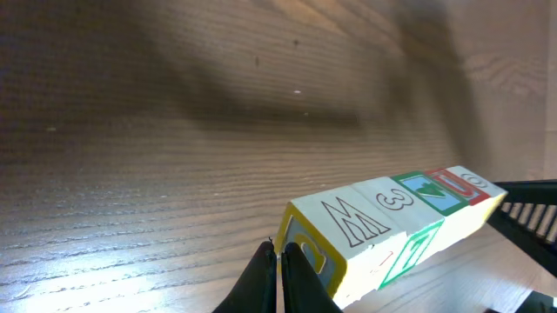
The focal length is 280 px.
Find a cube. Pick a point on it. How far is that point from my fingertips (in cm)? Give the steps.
Where the fingertips would meet: pixel (277, 257), depth ≈ 9.5 cm
Cube: pixel (349, 238), depth ≈ 9.3 cm
Ahead = object depth − fingertip depth = 9.3 − 9.5 = -0.2 cm
Right of the fingertips ≈ 2.3 cm
Down from the fingertips ≈ -0.7 cm
Total distance = √(ahead² + right² + down²) = √((-0.2)² + 2.3² + (-0.7)²) = 2.4 cm
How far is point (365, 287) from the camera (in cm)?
10.2
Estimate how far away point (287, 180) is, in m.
0.206
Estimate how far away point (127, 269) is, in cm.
14.4
